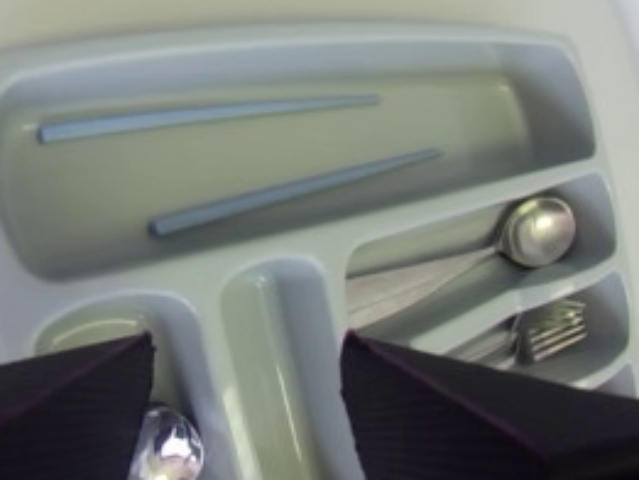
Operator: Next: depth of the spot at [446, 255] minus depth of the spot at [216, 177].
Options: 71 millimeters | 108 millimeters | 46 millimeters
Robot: 71 millimeters
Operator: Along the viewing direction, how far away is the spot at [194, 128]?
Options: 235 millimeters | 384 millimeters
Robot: 235 millimeters
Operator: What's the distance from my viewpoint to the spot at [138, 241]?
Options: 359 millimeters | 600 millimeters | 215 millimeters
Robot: 215 millimeters
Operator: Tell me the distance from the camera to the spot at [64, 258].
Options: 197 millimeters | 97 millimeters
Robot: 197 millimeters
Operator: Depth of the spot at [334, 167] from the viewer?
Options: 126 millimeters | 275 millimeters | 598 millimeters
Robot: 275 millimeters
